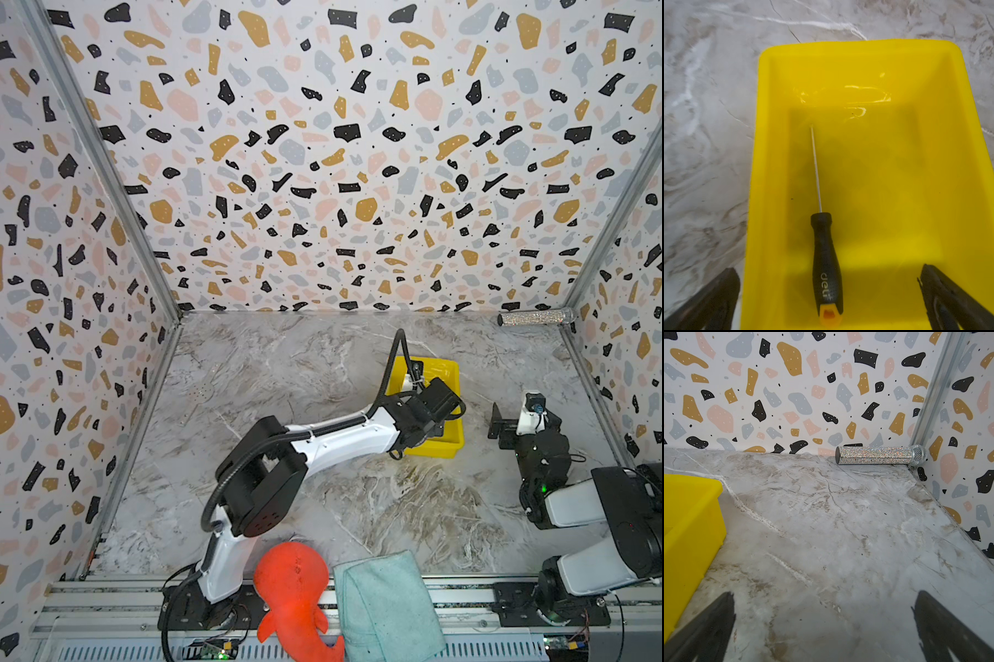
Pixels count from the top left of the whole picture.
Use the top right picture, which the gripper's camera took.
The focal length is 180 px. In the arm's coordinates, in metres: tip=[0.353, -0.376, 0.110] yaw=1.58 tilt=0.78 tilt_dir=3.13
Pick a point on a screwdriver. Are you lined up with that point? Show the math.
Screwdriver: pixel (825, 257)
Spot straight below the gripper: (828, 254)
Error right in the image ≈ -0.003 m
Error up in the image ≈ -0.002 m
Image right, in the arm's axes = (cos(yaw), sin(yaw)) = (cos(1.58), sin(1.58)) = (-0.009, 1.000)
Image up, in the arm's axes = (-sin(yaw), cos(yaw)) = (-1.000, -0.009)
Move = error right × image right + error up × image up = -0.003 × (-0.009, 1.000) + (-0.002) × (-1.000, -0.009) = (0.002, -0.003) m
New position = tip + move = (0.353, -0.376) + (0.002, -0.003) = (0.355, -0.379) m
Length of the move = √(0.002² + (-0.003)²) = 0.004 m
Lined up (within 0.02 m)? 0.004 < 0.02, so yes
